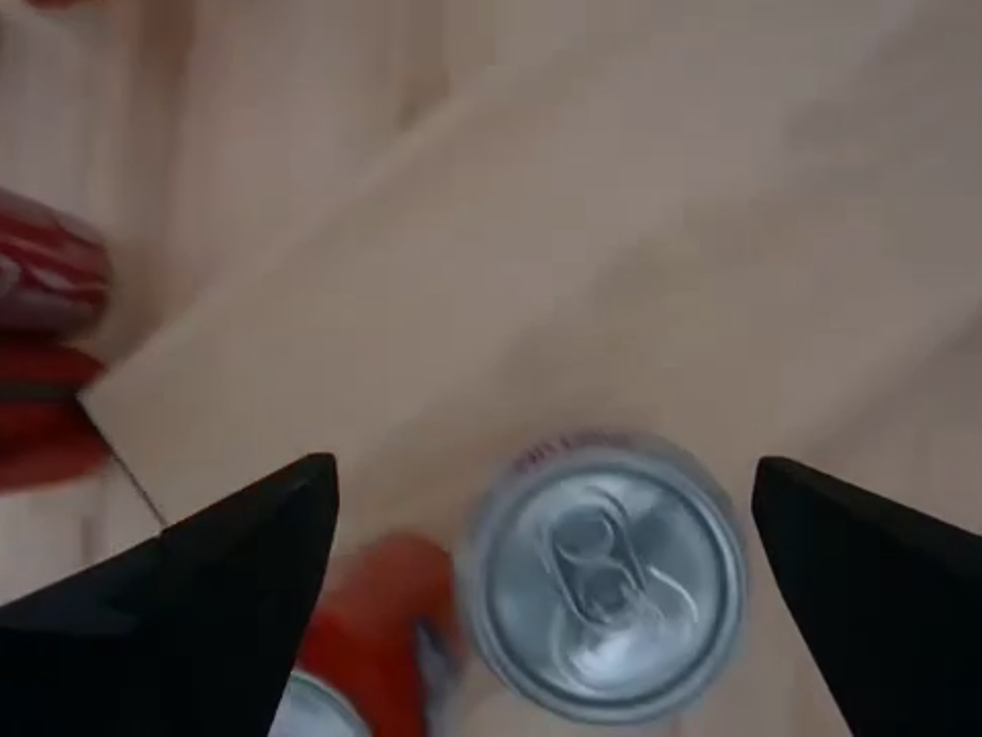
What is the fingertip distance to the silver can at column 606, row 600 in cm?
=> 3.3cm
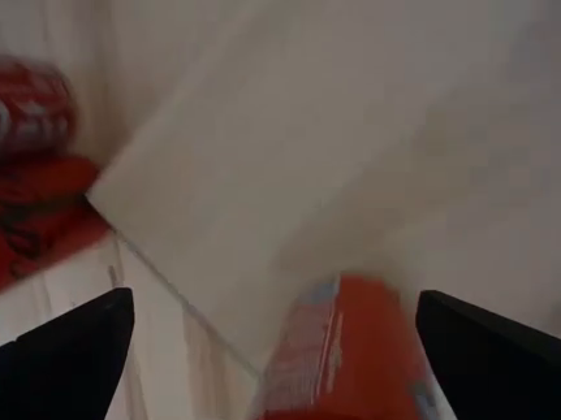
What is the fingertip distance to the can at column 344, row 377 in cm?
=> 3.6cm
